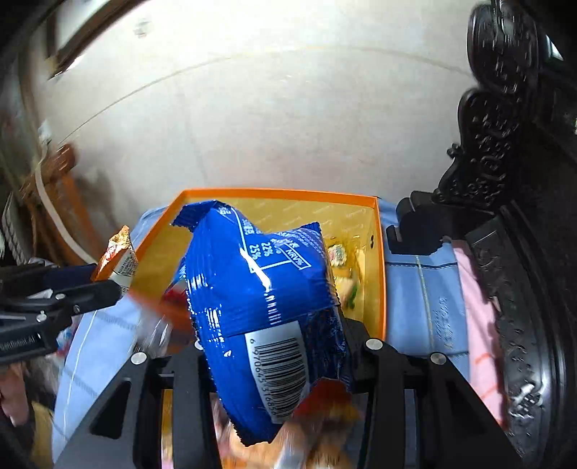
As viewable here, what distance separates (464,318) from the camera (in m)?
0.259

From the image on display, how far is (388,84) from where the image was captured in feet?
0.799

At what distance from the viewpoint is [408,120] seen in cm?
27.8

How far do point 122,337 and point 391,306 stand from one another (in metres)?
0.463

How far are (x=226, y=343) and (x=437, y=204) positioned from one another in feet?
1.124

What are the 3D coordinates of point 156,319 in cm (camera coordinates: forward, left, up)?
(23.4, 16.9, -9.4)

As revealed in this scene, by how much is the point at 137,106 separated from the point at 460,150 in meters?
0.577

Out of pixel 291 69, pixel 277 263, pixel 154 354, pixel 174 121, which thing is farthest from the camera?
pixel 174 121

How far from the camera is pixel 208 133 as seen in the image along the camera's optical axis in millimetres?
356

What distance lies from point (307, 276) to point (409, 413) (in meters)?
0.279

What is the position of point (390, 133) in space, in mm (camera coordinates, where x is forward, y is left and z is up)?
(304, -164, 181)

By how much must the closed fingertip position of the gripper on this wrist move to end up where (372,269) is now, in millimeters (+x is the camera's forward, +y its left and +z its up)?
(139, -104, 5)

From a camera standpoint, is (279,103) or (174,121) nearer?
(279,103)

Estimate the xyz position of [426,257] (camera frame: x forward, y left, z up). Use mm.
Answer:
(355, -254, -24)

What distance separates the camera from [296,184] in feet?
1.356

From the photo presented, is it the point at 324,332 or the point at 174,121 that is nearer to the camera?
the point at 324,332

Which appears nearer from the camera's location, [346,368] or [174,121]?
[346,368]

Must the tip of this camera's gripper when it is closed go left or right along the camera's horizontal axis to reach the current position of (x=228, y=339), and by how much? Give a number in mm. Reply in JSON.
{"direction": "left", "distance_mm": 18}

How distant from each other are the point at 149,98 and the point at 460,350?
0.696 metres

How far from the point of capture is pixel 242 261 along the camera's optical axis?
0.205 ft

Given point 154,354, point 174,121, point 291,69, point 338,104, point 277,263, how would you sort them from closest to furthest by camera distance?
point 277,263 → point 154,354 → point 291,69 → point 338,104 → point 174,121

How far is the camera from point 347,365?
7.0 cm

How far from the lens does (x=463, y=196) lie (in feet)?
0.854

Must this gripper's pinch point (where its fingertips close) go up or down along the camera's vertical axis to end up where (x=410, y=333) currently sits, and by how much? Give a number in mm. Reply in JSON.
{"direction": "down", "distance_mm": 92}

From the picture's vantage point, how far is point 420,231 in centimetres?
32.2

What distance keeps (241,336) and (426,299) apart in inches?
13.49

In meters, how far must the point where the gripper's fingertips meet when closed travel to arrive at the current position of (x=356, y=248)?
0.259
